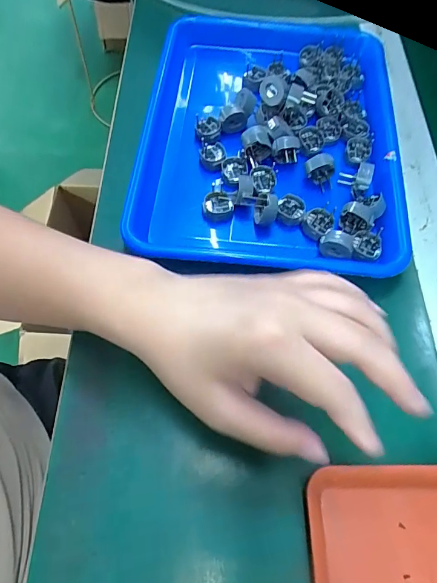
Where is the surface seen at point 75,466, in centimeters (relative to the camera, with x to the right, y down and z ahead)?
(-10.1, 12.4, 28.9)

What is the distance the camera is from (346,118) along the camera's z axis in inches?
17.07

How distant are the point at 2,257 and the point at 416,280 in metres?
0.34

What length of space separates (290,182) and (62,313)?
0.849ft

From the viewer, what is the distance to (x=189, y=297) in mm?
225

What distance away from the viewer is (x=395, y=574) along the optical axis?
260 mm

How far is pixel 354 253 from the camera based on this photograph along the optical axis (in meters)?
0.35

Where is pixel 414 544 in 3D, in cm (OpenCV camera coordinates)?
(13.0, 16.7, 26.9)

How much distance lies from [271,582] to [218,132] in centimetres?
39.6

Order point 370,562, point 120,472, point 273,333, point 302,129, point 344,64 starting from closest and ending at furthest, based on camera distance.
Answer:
point 273,333 → point 370,562 → point 120,472 → point 302,129 → point 344,64

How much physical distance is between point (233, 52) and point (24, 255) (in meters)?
0.40

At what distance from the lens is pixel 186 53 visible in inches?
19.94

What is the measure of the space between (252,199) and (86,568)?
31.0 cm

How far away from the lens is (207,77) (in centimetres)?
53.3

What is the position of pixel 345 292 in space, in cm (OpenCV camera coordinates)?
(7.3, 0.1, 23.4)

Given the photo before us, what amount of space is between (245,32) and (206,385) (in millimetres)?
482

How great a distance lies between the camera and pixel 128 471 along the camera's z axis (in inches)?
11.54

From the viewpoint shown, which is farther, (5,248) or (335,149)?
(335,149)

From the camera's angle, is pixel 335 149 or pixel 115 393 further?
pixel 335 149

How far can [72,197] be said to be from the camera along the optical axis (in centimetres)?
109.9

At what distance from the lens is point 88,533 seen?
0.908ft

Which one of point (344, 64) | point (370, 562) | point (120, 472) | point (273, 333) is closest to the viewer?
point (273, 333)

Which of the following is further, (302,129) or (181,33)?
(181,33)
